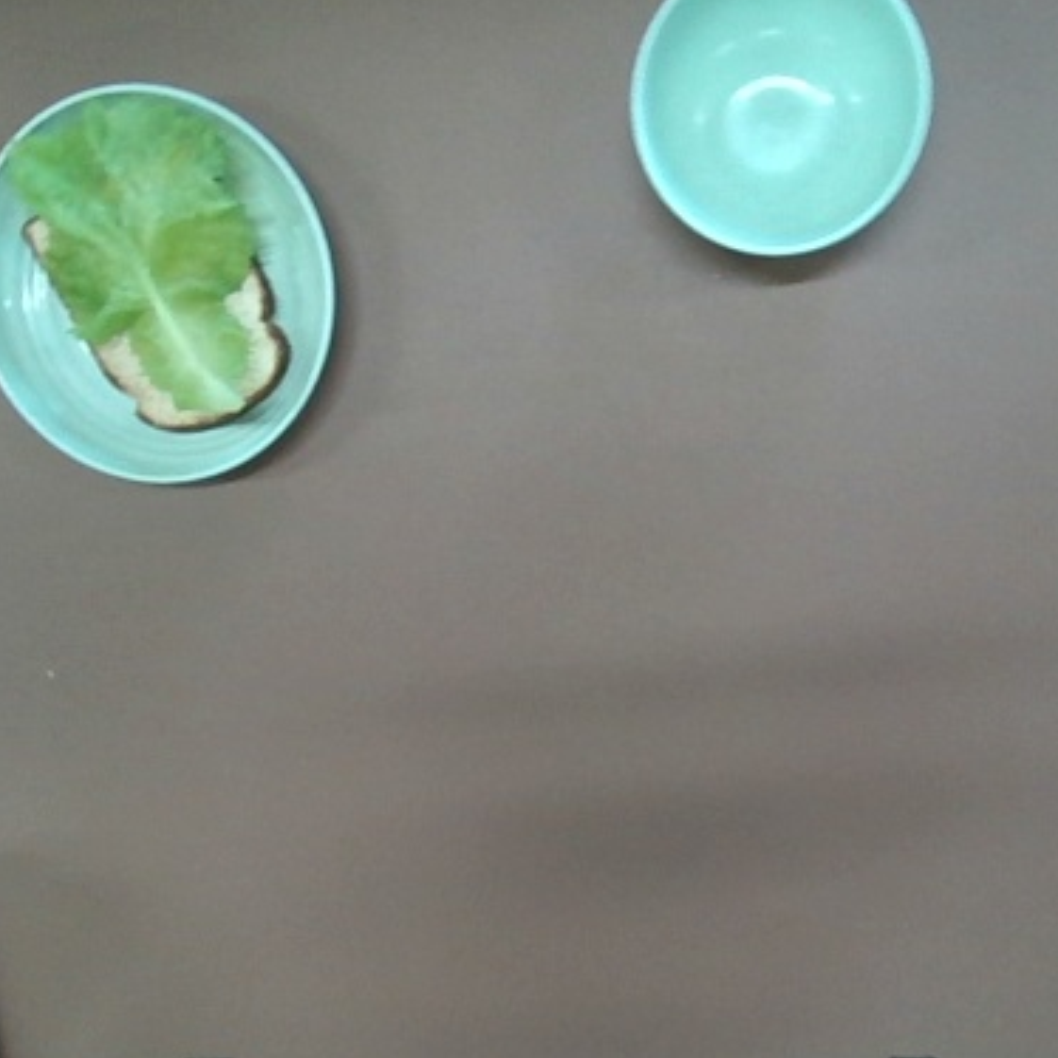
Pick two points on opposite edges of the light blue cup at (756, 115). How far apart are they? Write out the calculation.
Real size ≈ 13.7 cm
Edge pixels: (632, 115), (929, 115)
Size in the image = 929 − 632 = 297 px
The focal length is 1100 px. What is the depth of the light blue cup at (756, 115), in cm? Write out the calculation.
Depth = focal length × real size / size in the image = 1100 × 13.7 / 297 = 50.7 cm
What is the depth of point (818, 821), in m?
0.624
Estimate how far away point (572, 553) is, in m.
0.604
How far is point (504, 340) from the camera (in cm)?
58.3
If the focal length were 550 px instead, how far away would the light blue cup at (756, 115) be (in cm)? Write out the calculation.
Depth = focal length × real size / size in the image = 550 × 13.7 / 297 = 25.4 cm
